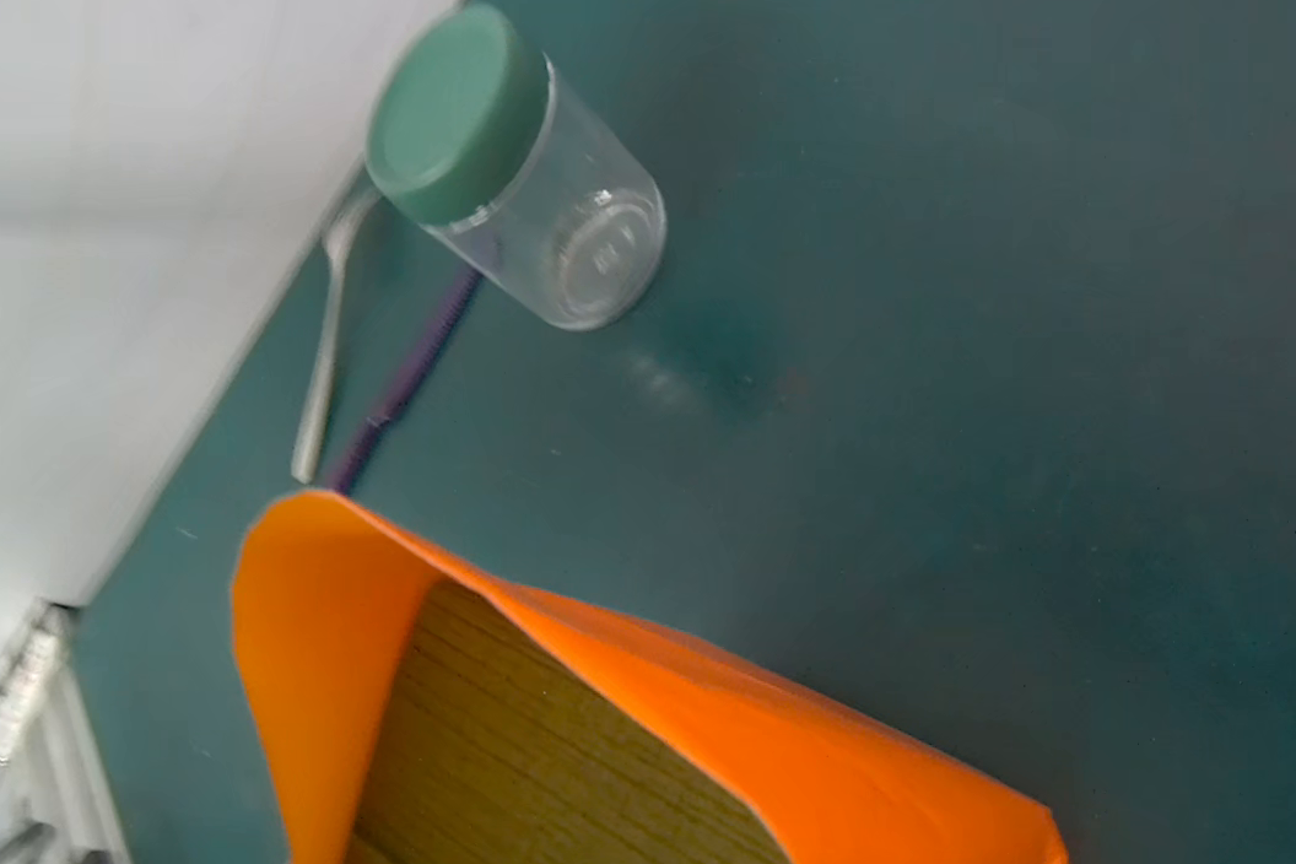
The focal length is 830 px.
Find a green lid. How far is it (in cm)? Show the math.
Location: (457, 125)
Edge pixels: (397, 208), (516, 30)
Span in pixels = sqrt((516 - 397)^2 + (208 - 30)^2) = 214 px
Real span: about 7.9 cm
Depth = focal length * real span / span in pixels = 830 * 7.9 / 214 = 30.6 cm
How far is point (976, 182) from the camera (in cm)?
33.3
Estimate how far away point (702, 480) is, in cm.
35.8
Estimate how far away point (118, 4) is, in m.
0.48
